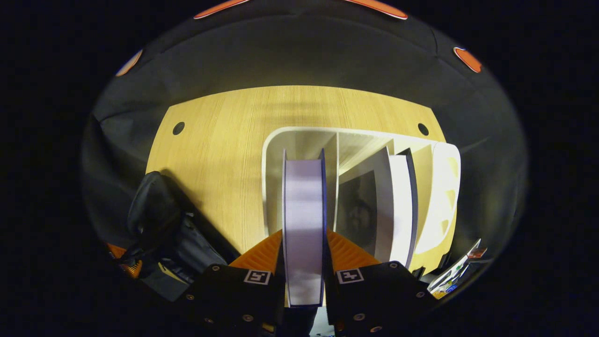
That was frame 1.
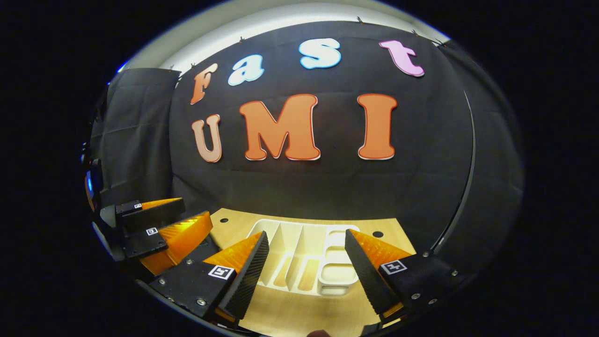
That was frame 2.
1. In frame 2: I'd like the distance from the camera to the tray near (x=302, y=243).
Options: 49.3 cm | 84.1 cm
49.3 cm
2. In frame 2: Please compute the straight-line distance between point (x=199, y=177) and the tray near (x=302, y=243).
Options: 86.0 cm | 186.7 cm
86.0 cm
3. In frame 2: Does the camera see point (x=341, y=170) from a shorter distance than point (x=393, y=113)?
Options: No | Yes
No
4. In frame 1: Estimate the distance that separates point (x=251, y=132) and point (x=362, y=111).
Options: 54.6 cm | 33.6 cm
33.6 cm
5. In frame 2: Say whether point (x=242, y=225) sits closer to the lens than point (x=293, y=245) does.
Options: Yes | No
No
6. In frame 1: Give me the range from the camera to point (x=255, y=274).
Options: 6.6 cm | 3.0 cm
6.6 cm
